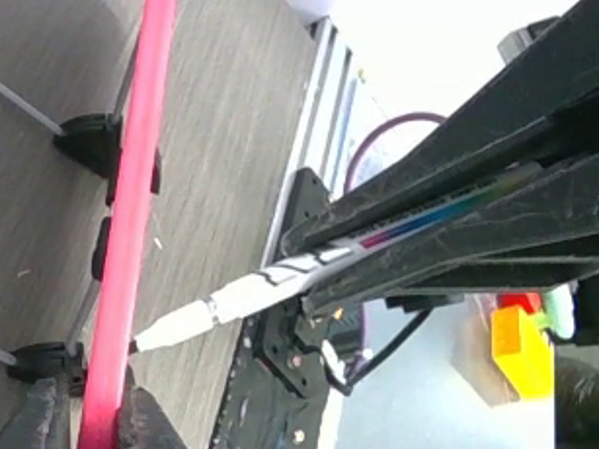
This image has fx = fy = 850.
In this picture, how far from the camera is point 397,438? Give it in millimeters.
around 767 mm

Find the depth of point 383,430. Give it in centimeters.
around 75 cm

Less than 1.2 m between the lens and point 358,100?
yes

